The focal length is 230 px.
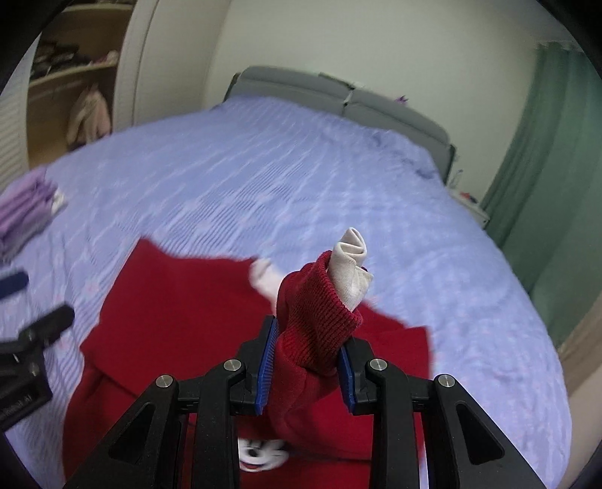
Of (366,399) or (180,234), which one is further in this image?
(180,234)

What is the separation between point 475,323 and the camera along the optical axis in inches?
12.51

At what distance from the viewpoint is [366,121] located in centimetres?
137.8

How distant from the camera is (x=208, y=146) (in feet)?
1.850

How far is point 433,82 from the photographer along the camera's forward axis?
1.252 m

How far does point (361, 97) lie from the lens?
1.387m

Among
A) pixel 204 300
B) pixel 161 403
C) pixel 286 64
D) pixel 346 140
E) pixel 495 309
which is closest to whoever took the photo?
pixel 161 403

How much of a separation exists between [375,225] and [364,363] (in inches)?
15.95

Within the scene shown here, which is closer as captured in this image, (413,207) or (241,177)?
(241,177)

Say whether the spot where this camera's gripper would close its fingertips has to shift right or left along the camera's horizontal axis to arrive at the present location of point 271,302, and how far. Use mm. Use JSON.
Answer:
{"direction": "left", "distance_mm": 34}

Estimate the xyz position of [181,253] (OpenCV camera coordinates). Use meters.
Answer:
(-0.154, -0.008, 0.267)

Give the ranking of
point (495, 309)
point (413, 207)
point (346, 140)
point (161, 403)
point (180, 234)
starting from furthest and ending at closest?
point (346, 140), point (413, 207), point (495, 309), point (180, 234), point (161, 403)

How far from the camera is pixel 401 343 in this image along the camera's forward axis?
9.00 inches

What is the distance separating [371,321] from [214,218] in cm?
26.5

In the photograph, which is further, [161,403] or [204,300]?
[204,300]

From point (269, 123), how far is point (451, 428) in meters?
1.238

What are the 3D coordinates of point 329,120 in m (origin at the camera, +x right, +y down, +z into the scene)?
(0.163, -0.854, 1.235)

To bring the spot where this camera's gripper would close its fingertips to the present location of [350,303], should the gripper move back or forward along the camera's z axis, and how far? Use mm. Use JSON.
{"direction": "back", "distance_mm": 33}

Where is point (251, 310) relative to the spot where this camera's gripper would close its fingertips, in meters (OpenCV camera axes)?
(-0.054, 0.016, 0.102)

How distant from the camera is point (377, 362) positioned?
7.7 cm

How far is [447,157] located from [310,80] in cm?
119.0

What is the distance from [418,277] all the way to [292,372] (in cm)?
33.9

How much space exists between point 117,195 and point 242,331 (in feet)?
1.151

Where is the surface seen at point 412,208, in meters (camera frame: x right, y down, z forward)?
(0.305, -0.142, 0.588)

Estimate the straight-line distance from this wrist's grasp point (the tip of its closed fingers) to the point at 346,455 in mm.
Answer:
122

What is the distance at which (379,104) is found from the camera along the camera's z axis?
1.376 meters

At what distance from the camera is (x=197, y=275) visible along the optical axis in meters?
0.239
